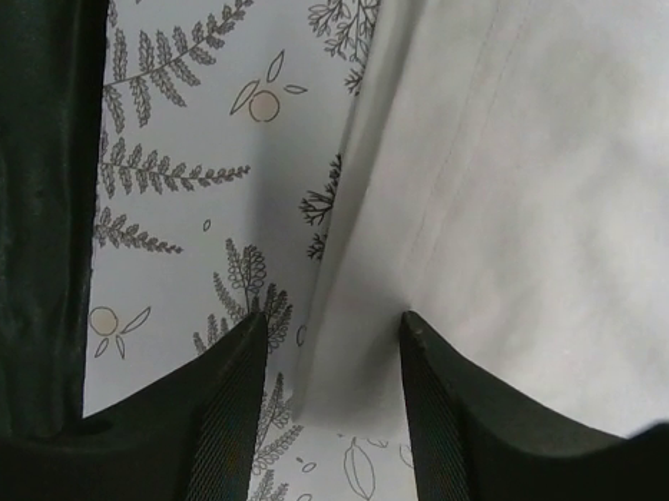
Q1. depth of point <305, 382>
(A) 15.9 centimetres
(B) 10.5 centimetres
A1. A

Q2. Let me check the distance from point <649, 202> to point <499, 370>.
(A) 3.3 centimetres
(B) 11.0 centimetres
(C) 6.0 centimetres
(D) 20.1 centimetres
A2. C

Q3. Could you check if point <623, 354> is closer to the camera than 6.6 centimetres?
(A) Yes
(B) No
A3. B

